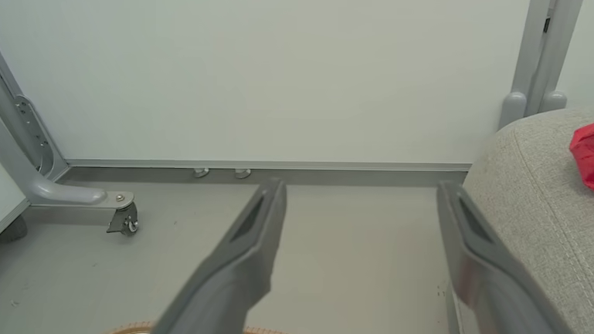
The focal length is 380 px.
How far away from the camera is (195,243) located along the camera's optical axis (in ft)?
2.659

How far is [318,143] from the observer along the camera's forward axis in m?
0.808

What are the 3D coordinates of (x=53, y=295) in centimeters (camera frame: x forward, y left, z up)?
(74.9, 45.6, -24.2)

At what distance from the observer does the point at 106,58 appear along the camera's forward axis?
2.623ft

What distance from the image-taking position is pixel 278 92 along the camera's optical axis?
0.760 metres

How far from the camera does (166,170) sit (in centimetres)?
105.5

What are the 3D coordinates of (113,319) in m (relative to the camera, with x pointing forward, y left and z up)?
(0.681, 0.318, -0.266)

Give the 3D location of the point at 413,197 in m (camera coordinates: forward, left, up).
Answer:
(0.835, -0.266, -0.067)

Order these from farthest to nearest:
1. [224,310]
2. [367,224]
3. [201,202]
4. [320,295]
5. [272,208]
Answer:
1. [201,202]
2. [367,224]
3. [320,295]
4. [272,208]
5. [224,310]

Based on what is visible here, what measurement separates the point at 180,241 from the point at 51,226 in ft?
1.081

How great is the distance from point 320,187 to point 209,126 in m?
0.284

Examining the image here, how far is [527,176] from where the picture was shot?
329 millimetres

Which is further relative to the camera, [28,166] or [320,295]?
[28,166]

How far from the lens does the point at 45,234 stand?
2.958 feet

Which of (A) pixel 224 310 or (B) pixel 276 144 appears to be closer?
(A) pixel 224 310

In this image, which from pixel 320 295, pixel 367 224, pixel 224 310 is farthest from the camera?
pixel 367 224

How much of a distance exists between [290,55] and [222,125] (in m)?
0.223

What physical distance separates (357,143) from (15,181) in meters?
0.707

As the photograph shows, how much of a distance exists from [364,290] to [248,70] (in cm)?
46.4

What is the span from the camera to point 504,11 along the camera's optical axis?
58.8 centimetres

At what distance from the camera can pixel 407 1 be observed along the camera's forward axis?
2.020 ft

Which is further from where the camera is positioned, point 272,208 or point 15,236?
point 15,236

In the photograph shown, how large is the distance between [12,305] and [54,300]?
0.080 metres
